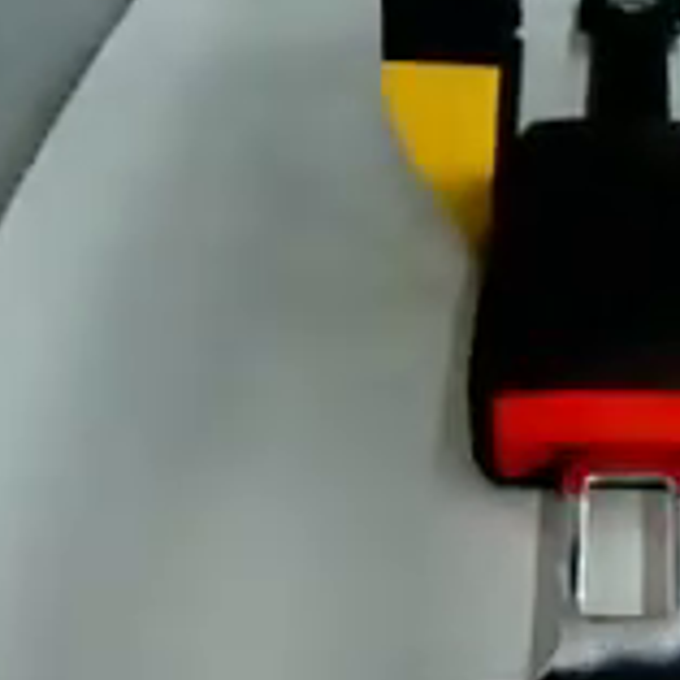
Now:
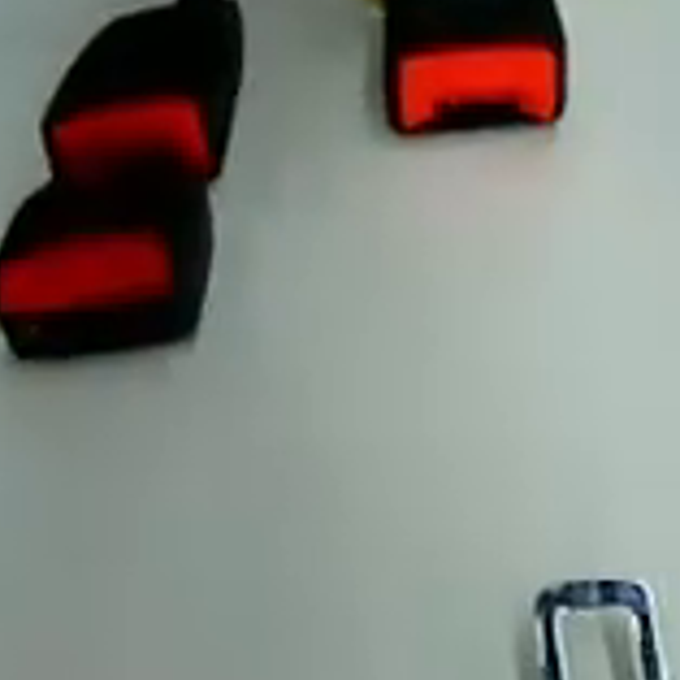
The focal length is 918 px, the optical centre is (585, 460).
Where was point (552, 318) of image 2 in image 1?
out of view
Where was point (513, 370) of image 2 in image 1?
out of view
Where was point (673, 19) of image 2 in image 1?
out of view
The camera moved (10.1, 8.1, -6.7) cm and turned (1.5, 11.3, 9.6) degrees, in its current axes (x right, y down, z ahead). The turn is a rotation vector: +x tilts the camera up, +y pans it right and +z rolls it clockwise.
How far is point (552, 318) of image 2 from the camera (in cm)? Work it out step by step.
In image 1: out of view, so can't triangulate
Estimated depth ≈ 21.3 cm
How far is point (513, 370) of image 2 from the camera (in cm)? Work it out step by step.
In image 1: out of view, so can't triangulate
Estimated depth ≈ 20.5 cm
